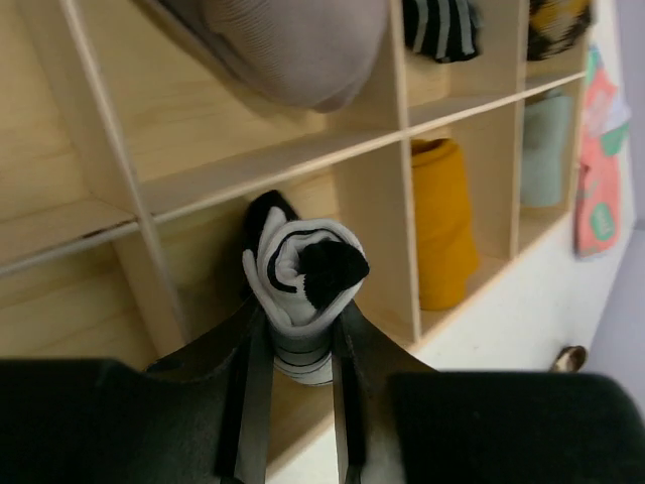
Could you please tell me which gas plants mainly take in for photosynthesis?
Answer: Carbon dioxide
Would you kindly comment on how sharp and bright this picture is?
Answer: The picture is rather dim and soft, with blur in places.
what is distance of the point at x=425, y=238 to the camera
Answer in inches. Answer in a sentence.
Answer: It's about 8 inches away.
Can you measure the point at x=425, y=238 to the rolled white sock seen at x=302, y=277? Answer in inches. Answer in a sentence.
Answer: My estimate is 4 inches.
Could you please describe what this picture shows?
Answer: A dark two-fingered gripper is at a rolled piece of fabric in a compartmented organiser, with other fabric items in nearby sections.
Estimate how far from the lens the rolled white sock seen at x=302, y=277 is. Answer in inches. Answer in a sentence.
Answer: Its depth is about 4 inches.
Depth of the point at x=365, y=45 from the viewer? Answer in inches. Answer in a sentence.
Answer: That's 5 inches.
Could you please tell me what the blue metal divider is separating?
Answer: The divider is pale wood, not blue metal.
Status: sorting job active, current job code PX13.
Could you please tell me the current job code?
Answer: PX13
